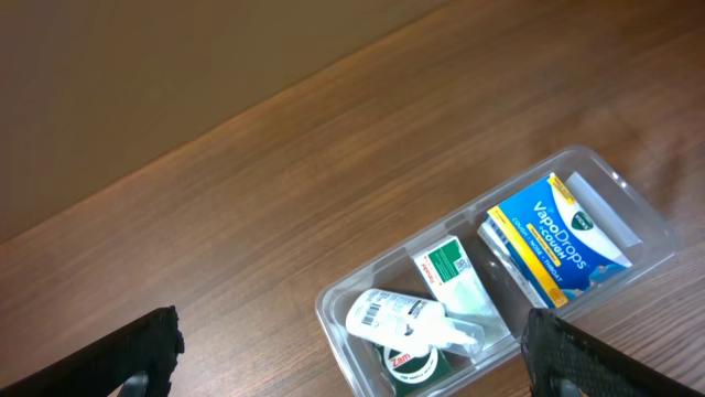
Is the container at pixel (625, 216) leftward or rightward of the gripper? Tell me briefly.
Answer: The answer is right.
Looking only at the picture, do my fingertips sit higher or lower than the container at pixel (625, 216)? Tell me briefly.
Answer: In the picture, the fingertips appear lower than the container at pixel (625, 216).
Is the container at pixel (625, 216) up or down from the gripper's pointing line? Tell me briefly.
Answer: Shift down.
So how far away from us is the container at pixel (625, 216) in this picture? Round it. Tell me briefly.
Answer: Roughly 13 in.
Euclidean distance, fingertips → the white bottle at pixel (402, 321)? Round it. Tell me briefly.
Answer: roughly 11 in
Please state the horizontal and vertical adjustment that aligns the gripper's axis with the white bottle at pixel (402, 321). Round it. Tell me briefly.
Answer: It's 2 in to the right and 7 in down.
